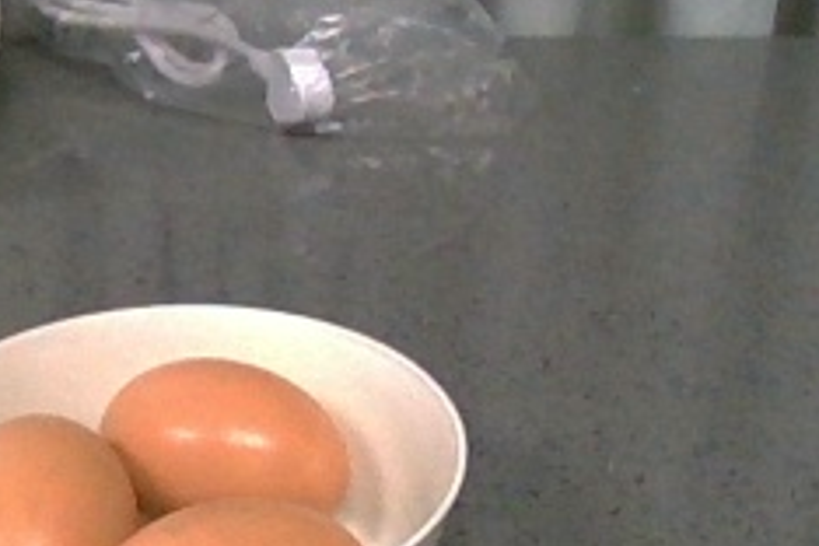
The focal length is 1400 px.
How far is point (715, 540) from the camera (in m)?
0.331
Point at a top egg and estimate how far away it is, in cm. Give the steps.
Pixel: (204, 432)
Opposite edges: (106, 437), (341, 432)
Apparent span = √((341 − 106)² + (437 − 432)²) = 235 px
Real span ≈ 5.1 cm
Distance = focal length × real span / apparent span = 1400 × 5.1 / 235 = 30.4 cm
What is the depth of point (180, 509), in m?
0.299
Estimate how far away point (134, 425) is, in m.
0.303
